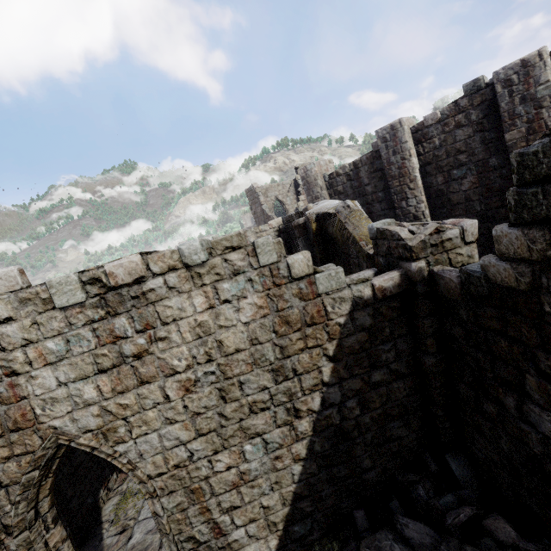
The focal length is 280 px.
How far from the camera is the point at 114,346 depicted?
4.48 meters

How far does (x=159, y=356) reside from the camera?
4590 mm

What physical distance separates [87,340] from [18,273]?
166cm

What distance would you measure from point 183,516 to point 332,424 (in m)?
3.20

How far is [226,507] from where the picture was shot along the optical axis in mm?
5164

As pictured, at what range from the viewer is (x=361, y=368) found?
207 inches

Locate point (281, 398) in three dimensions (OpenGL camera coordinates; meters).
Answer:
(0.12, -2.25, -5.06)

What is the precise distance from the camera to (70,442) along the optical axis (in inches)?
176

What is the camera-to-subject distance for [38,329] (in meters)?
4.26

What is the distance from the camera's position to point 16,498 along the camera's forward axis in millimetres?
4316

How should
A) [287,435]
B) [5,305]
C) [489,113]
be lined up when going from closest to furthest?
1. [5,305]
2. [287,435]
3. [489,113]

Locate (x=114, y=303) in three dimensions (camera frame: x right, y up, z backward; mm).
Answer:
(-2577, -449, -4422)

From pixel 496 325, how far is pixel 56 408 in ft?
22.1

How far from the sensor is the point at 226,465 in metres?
5.04

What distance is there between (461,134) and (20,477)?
50.7 ft

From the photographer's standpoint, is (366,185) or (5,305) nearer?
(5,305)

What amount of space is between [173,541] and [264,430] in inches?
101

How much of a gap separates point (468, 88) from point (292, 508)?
45.7ft

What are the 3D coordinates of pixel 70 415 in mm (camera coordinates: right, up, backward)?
(-3304, -2251, -4434)

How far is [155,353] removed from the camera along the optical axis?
15.0ft

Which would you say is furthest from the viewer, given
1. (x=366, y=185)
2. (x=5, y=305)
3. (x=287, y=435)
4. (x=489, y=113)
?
(x=366, y=185)

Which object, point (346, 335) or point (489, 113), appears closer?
point (346, 335)

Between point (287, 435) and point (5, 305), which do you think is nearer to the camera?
point (5, 305)
